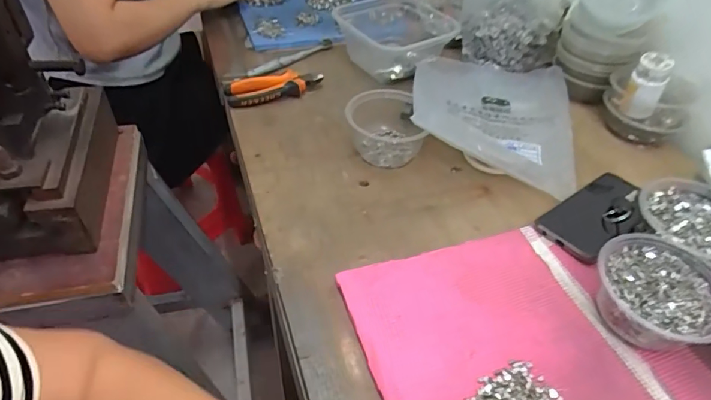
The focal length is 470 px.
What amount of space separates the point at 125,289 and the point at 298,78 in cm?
38.4

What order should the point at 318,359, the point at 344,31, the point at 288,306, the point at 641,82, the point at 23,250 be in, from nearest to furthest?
the point at 318,359 → the point at 288,306 → the point at 23,250 → the point at 641,82 → the point at 344,31

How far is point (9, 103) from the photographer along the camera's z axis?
492mm

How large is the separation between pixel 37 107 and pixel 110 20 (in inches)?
11.86

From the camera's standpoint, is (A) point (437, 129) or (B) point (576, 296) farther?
(A) point (437, 129)

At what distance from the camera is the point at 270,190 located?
57.3 cm

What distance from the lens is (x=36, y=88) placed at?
1.616 feet

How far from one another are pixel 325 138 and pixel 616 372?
0.43m

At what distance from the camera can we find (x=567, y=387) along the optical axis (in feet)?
1.33

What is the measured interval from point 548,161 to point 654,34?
274 millimetres

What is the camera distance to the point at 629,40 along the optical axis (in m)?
0.67

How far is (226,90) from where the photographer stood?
0.72 metres

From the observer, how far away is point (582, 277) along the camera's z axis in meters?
0.49

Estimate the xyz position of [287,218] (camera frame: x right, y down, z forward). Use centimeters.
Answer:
(-7.9, 2.1, 54.2)

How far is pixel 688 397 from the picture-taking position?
0.41 metres

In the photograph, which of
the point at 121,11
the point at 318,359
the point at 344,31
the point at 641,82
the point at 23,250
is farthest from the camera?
the point at 344,31

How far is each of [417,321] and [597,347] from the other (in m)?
0.17

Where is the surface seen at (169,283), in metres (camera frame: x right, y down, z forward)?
(-0.404, 0.182, 1.019)

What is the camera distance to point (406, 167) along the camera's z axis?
617 millimetres

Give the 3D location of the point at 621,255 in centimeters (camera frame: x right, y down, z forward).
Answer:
(25.8, 5.4, 45.3)

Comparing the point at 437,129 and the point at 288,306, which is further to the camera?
the point at 437,129

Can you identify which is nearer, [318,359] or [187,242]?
[318,359]

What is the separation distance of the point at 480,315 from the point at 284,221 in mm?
237
